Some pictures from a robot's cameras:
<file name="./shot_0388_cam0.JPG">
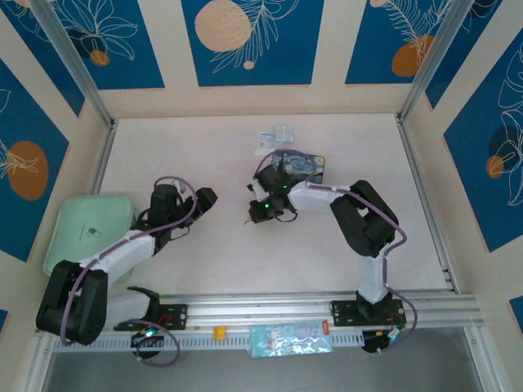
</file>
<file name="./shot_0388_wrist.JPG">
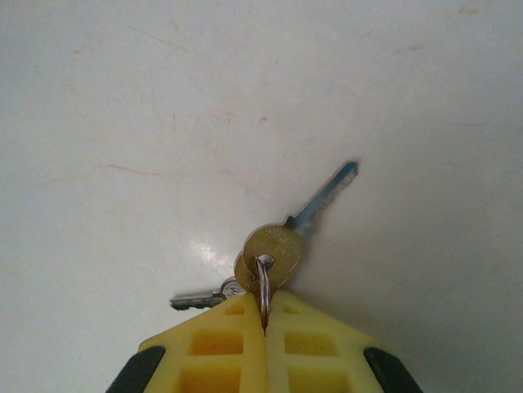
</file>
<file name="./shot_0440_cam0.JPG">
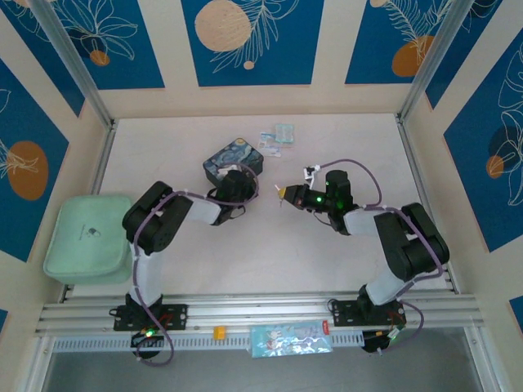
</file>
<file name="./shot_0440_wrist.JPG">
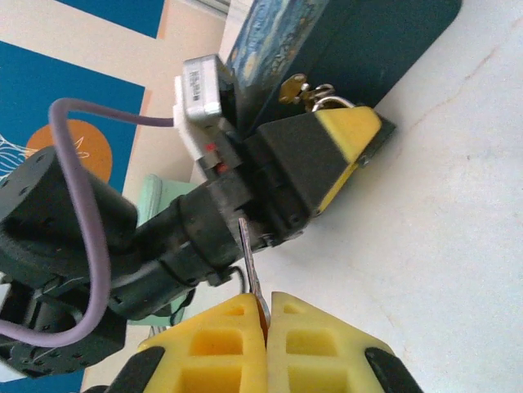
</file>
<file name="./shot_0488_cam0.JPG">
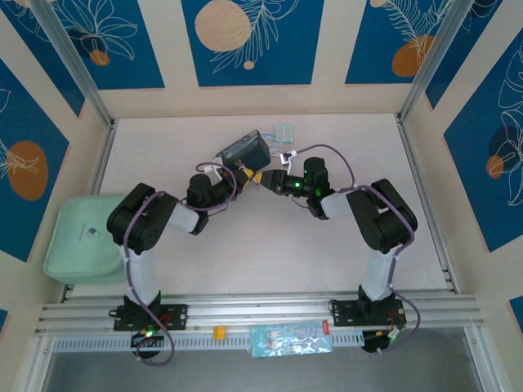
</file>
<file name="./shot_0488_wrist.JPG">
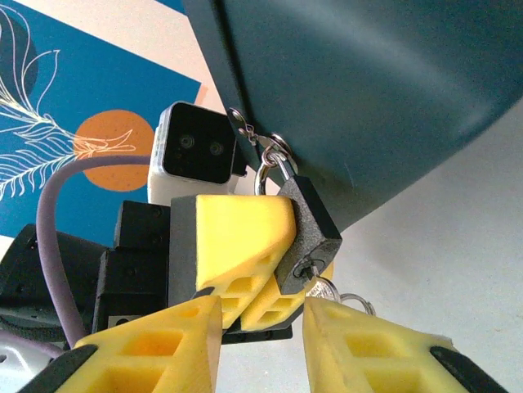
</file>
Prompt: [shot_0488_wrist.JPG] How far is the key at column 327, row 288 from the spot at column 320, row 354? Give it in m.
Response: 0.051 m

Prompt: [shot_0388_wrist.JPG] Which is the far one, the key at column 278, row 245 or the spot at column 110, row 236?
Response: The spot at column 110, row 236

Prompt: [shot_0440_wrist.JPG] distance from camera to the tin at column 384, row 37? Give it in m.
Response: 0.181 m

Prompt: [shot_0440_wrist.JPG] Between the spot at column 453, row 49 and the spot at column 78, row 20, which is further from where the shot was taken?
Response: The spot at column 78, row 20

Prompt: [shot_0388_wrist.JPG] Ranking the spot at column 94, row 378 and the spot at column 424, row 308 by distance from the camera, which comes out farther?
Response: The spot at column 94, row 378

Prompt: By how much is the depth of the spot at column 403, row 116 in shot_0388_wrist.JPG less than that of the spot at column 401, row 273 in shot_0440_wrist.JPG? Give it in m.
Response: 0.101 m

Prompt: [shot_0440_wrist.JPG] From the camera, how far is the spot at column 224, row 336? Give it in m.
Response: 0.072 m

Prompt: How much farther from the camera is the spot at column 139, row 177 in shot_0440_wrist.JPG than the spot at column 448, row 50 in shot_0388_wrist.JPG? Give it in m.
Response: 0.645 m

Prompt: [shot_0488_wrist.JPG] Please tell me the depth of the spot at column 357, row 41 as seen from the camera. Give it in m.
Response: 0.058 m

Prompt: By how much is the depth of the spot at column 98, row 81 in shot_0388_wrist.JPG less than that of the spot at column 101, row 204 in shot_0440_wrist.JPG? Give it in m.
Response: 0.053 m

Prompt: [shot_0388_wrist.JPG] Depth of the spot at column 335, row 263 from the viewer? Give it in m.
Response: 0.088 m

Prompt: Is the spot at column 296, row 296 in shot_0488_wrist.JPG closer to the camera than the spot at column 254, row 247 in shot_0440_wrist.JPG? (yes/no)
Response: Yes

